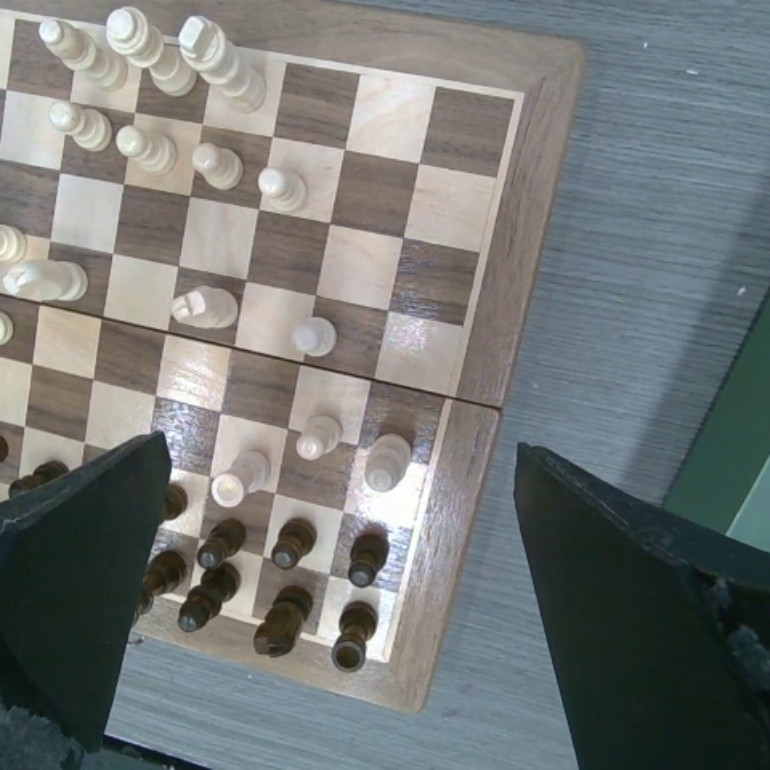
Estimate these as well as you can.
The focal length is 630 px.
Left or right in the image: which way should the chessboard seen at (422, 127) be moved to line up with the gripper? Answer in JSON.
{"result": "left"}

To put the dark pawn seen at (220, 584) at the chessboard seen at (422, 127), which way in the frame must it move? Answer with up or down. Answer in JSON.
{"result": "up"}

The dark pawn is the target. Which way does the chessboard seen at (422, 127) have to move in the image to reach it, right or left? Answer in JSON.
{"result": "left"}

